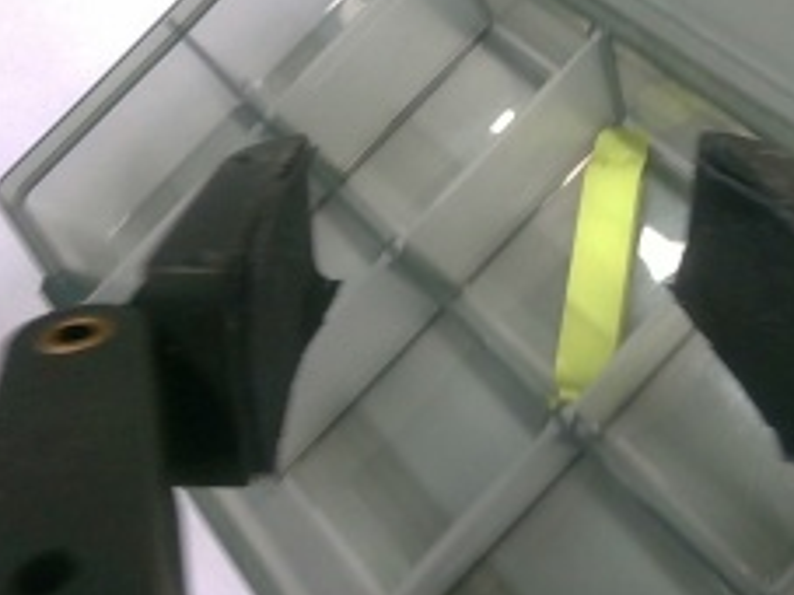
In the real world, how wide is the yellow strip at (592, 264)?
0.014m
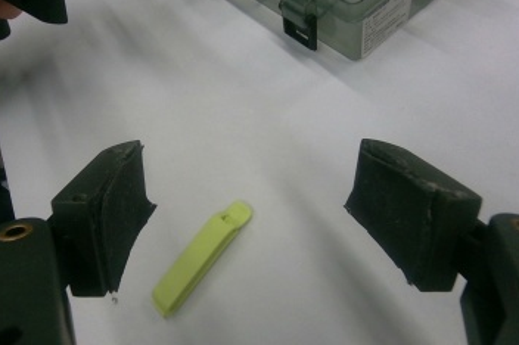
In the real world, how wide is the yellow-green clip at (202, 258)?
0.015m
